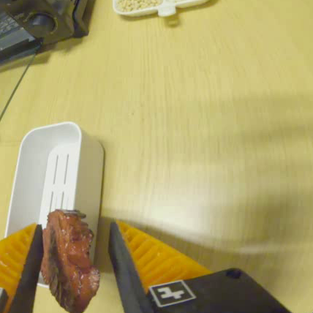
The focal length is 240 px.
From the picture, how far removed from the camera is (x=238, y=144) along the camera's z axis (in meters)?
0.181

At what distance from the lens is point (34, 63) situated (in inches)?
12.40

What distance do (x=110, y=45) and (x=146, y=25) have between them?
59 millimetres

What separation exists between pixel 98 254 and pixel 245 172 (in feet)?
0.455

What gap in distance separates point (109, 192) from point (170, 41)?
0.202m

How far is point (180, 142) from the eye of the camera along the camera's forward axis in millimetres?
196

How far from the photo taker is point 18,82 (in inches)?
11.40

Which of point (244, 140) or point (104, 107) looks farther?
point (104, 107)

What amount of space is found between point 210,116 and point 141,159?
7.2 cm

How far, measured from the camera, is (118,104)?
9.08 inches

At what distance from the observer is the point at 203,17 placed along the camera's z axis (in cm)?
24.6

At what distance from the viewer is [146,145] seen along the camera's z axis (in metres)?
0.204

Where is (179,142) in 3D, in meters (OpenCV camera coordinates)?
(0.020, -0.013, 0.196)

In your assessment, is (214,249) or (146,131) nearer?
(214,249)

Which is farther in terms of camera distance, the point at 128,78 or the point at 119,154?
the point at 128,78

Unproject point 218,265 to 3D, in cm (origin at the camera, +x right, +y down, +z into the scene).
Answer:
(5.2, 8.9, 15.0)

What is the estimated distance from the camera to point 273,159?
0.551 ft
